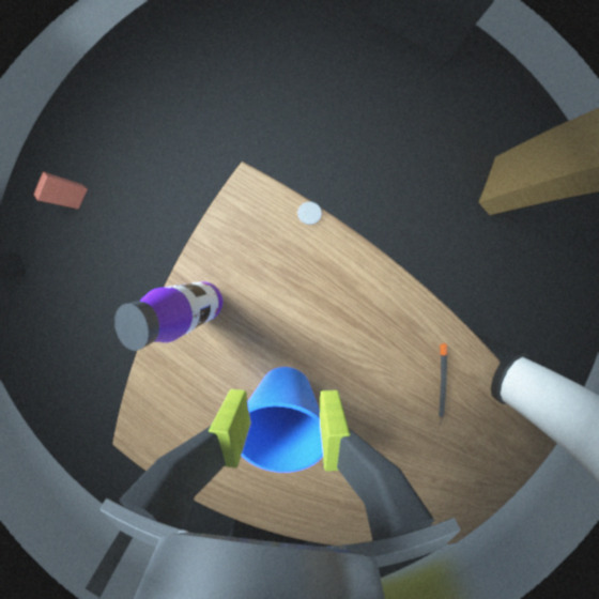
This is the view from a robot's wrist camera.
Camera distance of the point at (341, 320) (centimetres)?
Looks like 24.4 centimetres.
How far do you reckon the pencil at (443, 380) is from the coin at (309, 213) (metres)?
0.261 metres
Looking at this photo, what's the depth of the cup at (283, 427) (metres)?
Somewhere near 0.222 metres.
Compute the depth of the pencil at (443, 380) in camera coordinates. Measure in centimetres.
It's 24.6 centimetres away.
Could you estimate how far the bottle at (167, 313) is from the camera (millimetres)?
Depth: 139 millimetres.
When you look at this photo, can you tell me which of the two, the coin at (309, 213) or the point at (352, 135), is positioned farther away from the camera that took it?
The more distant is the point at (352, 135).
